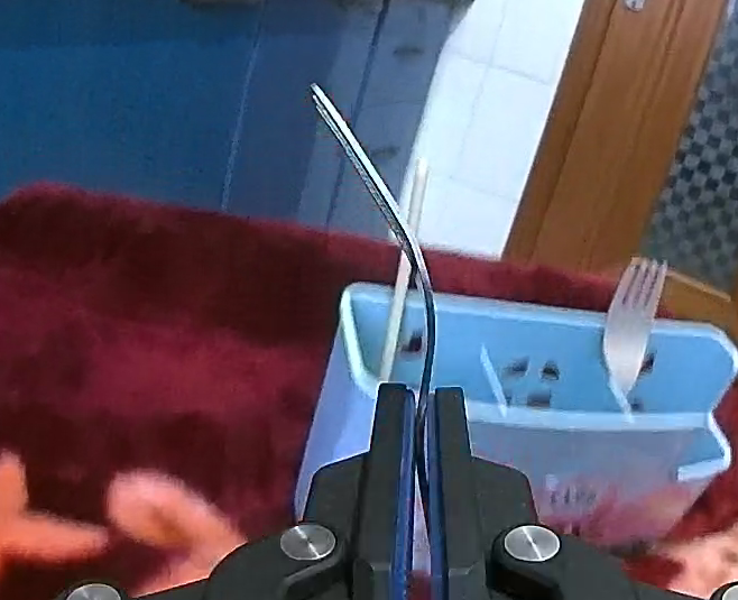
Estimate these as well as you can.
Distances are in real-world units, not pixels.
[request] Estimate the distance that separates the spot at [296, 459] and the spot at [236, 236]. Reply in plain English.
[reply] Taking depth into account, the spot at [296, 459] and the spot at [236, 236] are 23.2 centimeters apart.
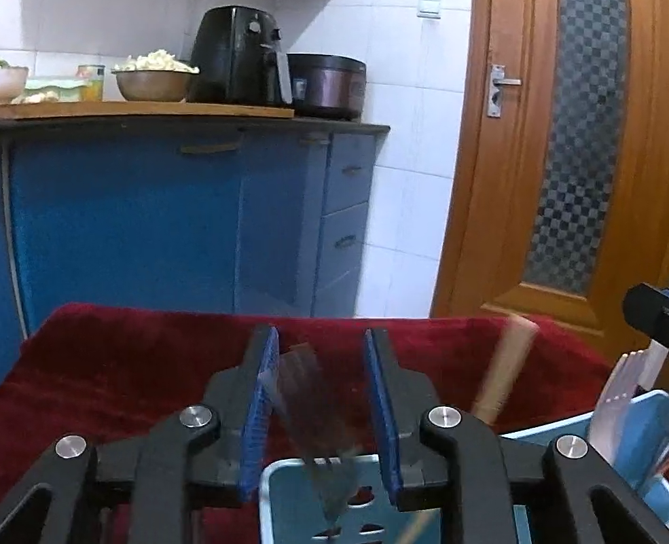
[request] Estimate the distance that separates the spot at [483, 247] and the spot at [470, 109]. Reply in plain English.
[reply] Taking depth into account, the spot at [483, 247] and the spot at [470, 109] are 47.2 centimeters apart.
